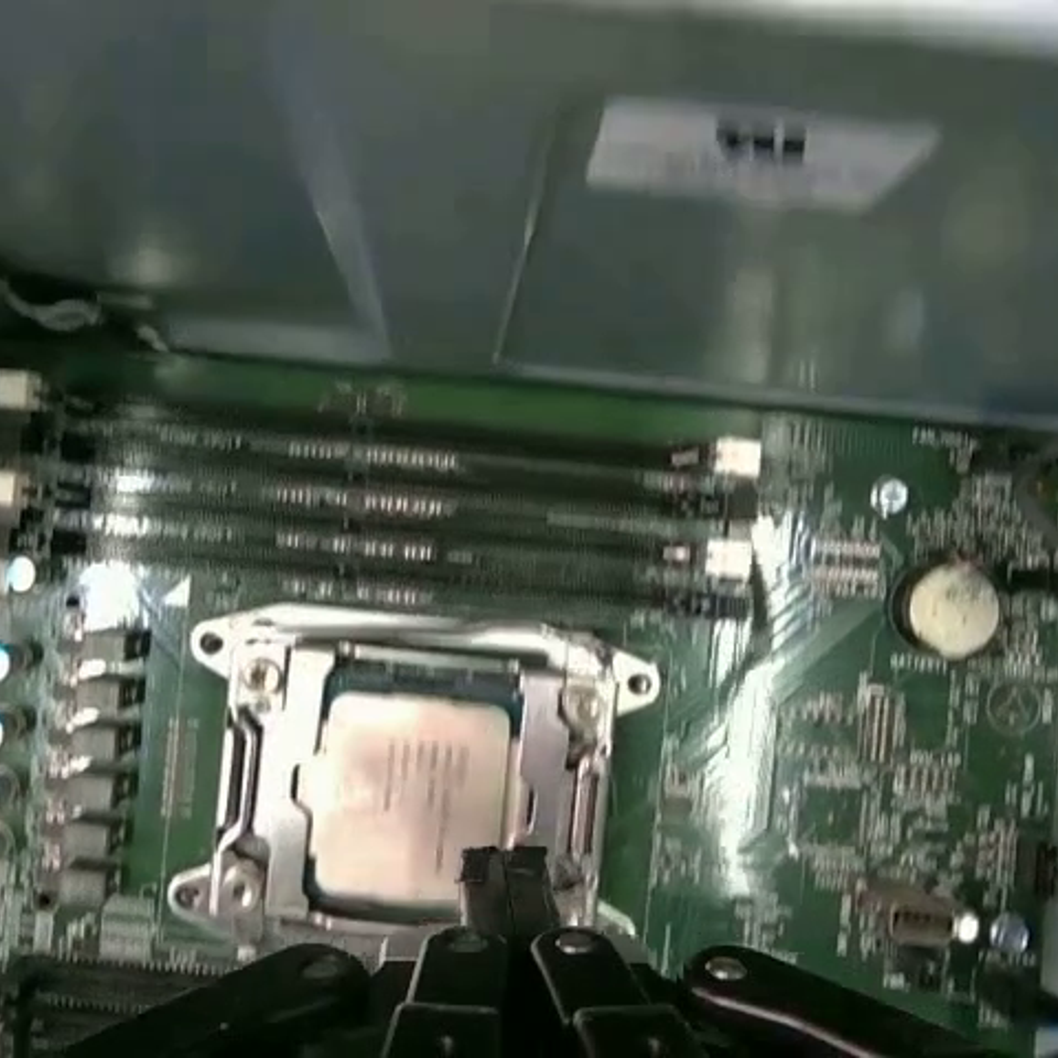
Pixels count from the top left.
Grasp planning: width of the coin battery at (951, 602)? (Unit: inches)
Around 0.9 inches, I'd say.
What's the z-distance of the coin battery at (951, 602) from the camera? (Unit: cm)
Estimated at 19.0 centimeters.
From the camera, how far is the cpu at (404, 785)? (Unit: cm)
I'd estimate 18.6 centimeters.
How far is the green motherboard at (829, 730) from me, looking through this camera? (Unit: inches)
Close to 7.7 inches.
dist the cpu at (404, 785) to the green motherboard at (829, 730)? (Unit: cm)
Close to 9.6 centimeters.
